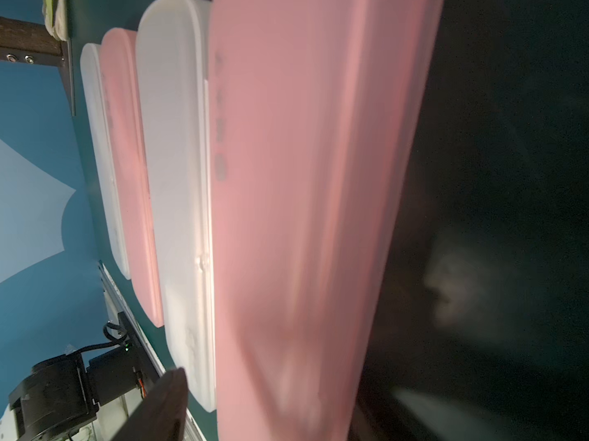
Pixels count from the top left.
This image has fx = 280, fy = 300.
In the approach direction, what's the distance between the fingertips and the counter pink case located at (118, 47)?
13.8 cm.
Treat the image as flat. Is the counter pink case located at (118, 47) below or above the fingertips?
Above.
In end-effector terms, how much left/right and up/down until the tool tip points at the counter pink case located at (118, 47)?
Left by 9.1 cm, up by 10.5 cm.
